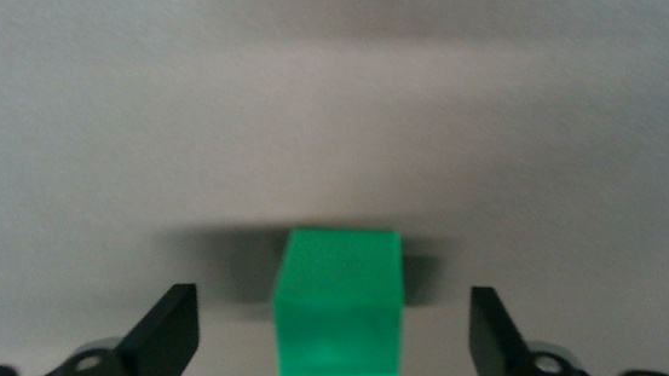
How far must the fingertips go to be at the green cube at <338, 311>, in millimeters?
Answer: 46 mm
